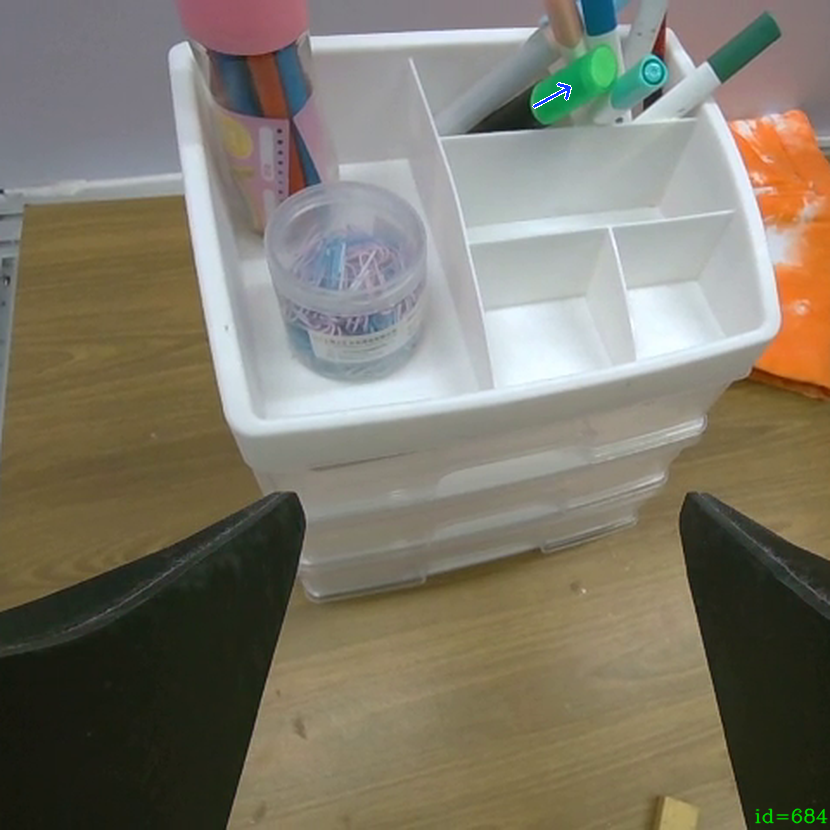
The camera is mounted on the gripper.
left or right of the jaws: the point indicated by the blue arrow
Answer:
right
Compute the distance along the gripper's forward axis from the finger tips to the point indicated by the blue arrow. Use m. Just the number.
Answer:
0.20
